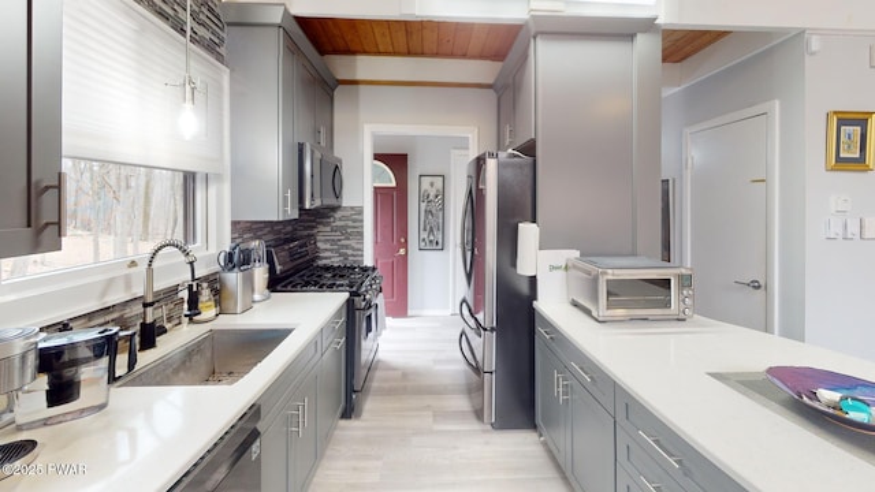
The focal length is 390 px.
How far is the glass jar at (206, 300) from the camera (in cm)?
185.4
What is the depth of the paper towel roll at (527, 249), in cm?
225.2
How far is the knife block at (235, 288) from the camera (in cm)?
196.5
